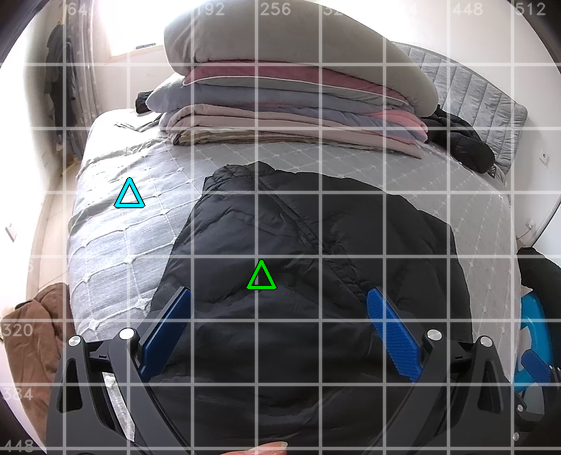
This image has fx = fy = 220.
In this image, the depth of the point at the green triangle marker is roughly 136 mm.
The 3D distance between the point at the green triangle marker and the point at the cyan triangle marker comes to 368 mm.
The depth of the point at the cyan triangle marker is 348 mm.
